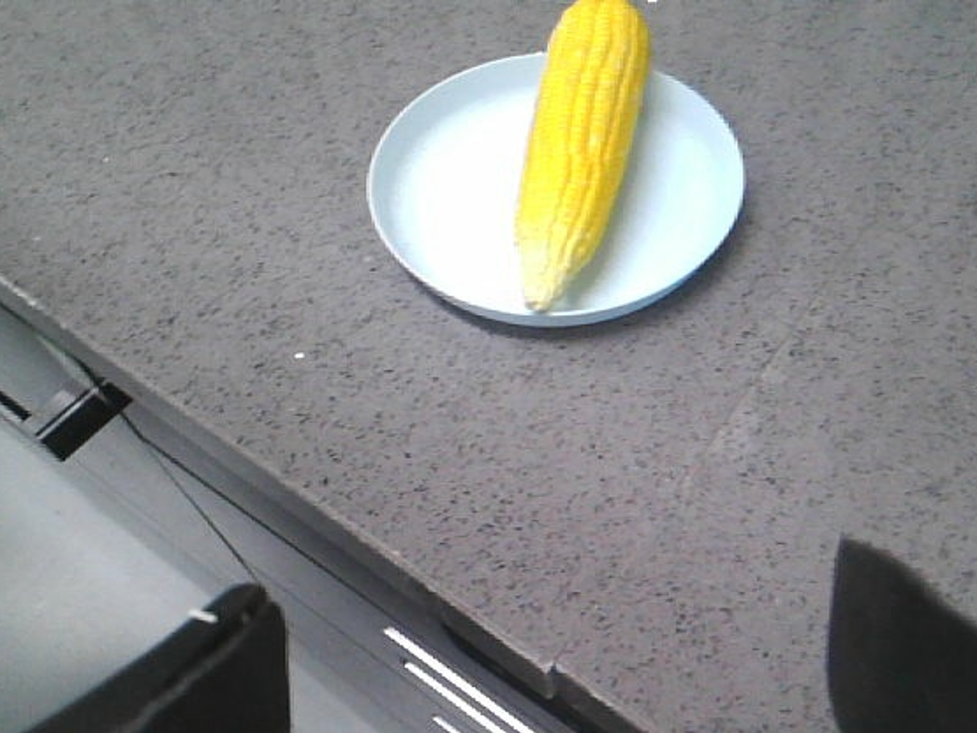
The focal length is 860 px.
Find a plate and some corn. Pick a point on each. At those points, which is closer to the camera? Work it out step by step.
Plate: at (444, 168), depth ≈ 45.5 cm
Corn: at (594, 80), depth ≈ 40.9 cm
Comparison: 40.9 < 45.5
Closer: corn
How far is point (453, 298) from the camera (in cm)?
39.0
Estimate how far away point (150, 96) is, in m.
0.500
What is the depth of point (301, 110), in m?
0.491
